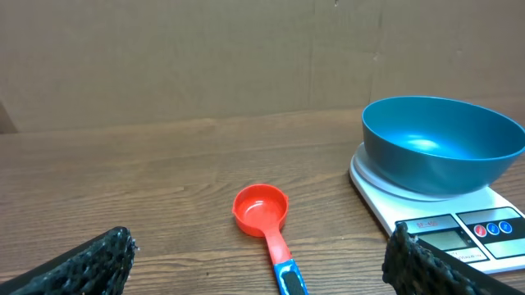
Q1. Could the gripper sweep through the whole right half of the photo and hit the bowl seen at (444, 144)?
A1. yes

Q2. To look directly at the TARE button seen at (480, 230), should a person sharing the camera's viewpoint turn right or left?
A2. right

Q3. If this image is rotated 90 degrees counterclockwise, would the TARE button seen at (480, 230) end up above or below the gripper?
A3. above

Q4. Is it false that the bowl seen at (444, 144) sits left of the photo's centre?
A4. yes

